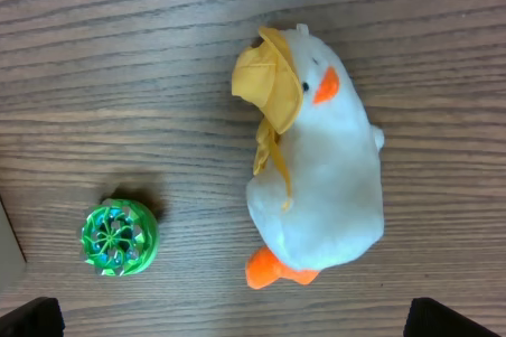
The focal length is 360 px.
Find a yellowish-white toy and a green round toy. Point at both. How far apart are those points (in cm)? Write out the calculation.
Yellowish-white toy: pixel (315, 202), depth ≈ 17.7 cm
Green round toy: pixel (121, 233), depth ≈ 23.6 cm
Offset in the image plane ≈ 11.4 cm
Depth offset = 23.6 − 17.7 = 5.9 cm
Straight-line distance = √(offset in the image plane² + depth offset²) = √(11.4² + 5.9²) = 12.8 cm
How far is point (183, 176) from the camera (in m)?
0.25
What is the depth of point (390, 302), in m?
0.29
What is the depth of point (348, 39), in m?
0.20
